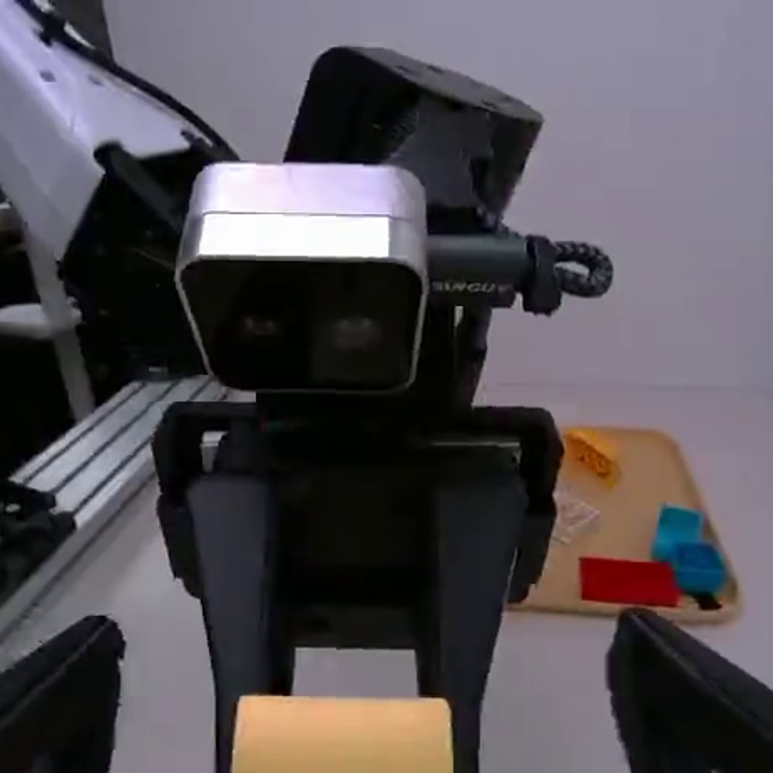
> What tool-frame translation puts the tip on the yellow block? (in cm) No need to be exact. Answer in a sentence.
In the tool frame, the yellow block is offset from the fingertips by 0 cm left, 1 cm down and 1 cm back.
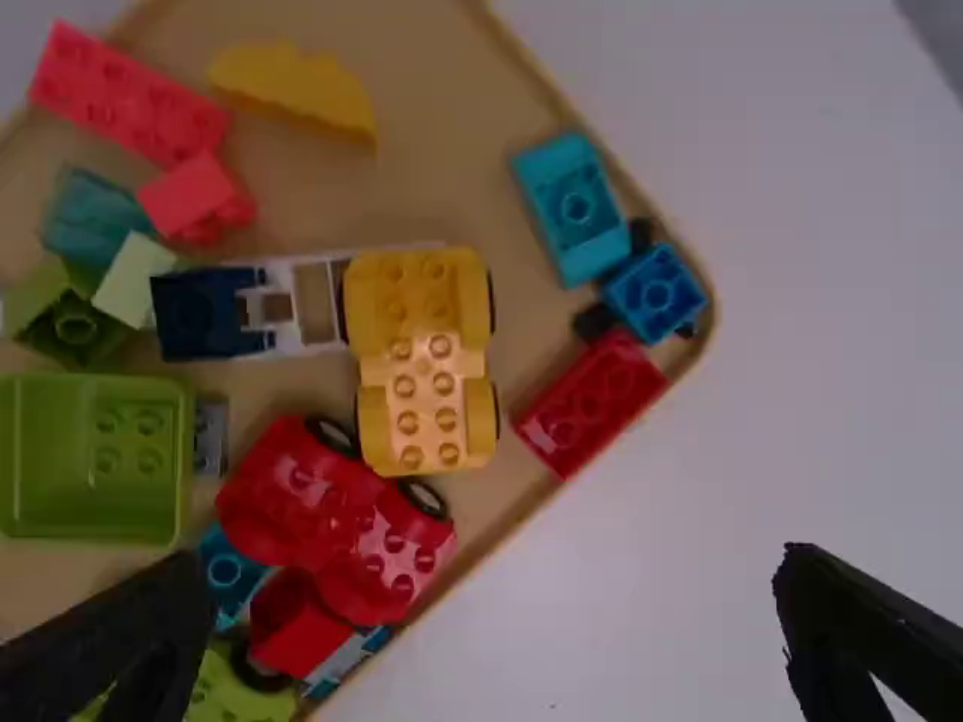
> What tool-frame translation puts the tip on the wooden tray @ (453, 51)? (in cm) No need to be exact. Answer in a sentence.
In the tool frame, the wooden tray @ (453, 51) is offset from the fingertips by 2 cm left, 8 cm up and 22 cm forward.
